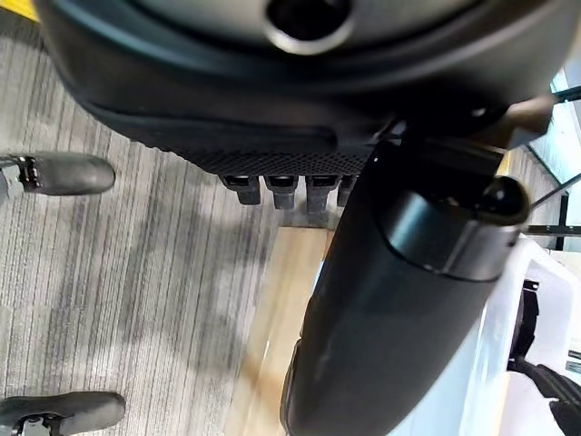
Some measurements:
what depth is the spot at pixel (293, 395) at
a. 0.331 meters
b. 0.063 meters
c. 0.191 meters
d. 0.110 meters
d. 0.110 meters
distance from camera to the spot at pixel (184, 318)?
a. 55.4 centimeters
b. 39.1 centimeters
a. 55.4 centimeters
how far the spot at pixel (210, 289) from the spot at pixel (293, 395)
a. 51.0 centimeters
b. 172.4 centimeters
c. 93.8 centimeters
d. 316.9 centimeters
a. 51.0 centimeters
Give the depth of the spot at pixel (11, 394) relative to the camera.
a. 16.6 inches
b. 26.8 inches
a. 16.6 inches
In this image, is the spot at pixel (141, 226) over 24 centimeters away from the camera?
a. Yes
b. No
a. Yes
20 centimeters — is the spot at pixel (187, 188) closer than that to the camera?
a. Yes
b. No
b. No
